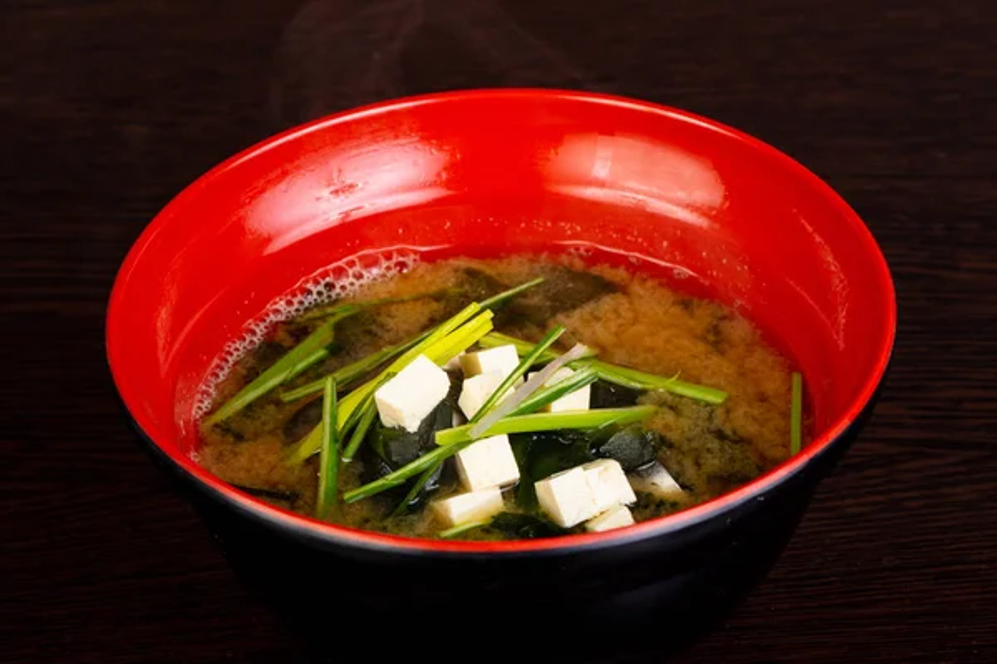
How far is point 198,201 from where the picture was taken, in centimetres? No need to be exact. Depth: 34 cm.
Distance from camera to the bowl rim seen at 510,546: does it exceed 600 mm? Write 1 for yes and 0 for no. 0
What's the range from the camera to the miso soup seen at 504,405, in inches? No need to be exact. Around 12 in.
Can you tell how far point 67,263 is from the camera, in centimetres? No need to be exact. Close to 42 cm.
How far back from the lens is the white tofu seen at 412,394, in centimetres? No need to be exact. Close to 31 cm.
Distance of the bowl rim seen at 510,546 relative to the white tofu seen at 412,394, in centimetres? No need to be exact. Roughly 6 cm.
